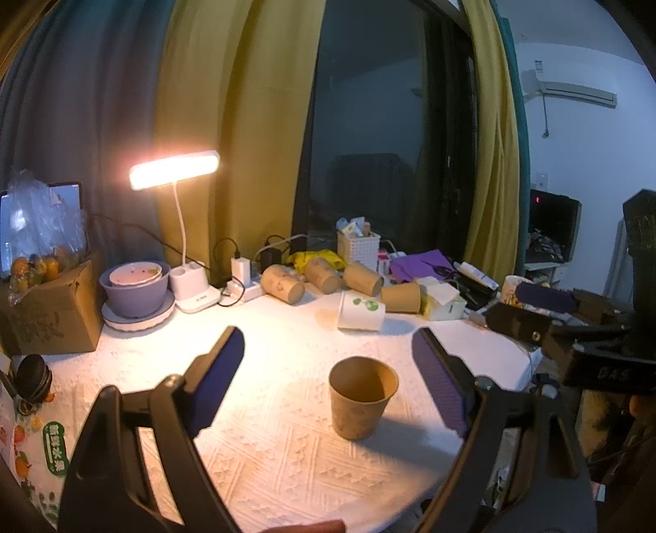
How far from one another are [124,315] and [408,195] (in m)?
1.187

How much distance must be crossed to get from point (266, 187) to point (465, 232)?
0.999 metres

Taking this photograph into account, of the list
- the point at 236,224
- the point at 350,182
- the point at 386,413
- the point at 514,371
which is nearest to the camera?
the point at 386,413

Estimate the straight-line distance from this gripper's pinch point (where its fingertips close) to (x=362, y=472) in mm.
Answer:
196

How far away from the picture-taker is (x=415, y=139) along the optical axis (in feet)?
3.542

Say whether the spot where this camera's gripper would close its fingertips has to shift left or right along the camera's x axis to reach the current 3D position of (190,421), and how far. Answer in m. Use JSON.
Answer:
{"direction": "left", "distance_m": 0.043}

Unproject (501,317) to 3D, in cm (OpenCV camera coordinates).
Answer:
(10.7, 3.2, 12.4)

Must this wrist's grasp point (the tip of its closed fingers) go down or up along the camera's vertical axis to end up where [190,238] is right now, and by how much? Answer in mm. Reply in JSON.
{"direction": "up", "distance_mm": 94}

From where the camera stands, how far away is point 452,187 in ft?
3.598

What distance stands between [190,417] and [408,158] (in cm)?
123.0

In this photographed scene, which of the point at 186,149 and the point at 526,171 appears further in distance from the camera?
the point at 526,171

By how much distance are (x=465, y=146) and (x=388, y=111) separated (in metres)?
0.450

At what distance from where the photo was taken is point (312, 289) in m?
0.626

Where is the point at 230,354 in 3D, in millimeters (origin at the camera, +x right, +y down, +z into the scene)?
(-41, 38, 97)

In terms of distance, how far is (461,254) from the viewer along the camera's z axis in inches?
45.29

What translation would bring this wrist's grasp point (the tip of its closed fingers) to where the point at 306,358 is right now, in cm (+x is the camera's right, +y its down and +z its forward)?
(-3.2, 11.3, 24.8)

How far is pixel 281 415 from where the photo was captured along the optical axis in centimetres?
26.6

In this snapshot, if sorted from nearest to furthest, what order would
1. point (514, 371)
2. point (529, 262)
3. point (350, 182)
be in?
1. point (514, 371)
2. point (350, 182)
3. point (529, 262)

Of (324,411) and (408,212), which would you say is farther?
(408,212)

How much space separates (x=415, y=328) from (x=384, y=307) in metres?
0.090

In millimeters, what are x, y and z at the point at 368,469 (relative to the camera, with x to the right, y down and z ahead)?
(44, 215, 198)

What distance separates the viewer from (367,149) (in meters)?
0.855

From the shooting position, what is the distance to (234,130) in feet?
1.551

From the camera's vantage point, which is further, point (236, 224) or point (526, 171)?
point (526, 171)

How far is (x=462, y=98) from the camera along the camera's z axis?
0.934m

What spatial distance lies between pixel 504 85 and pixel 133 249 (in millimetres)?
1674

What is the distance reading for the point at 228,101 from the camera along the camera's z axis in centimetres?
45.4
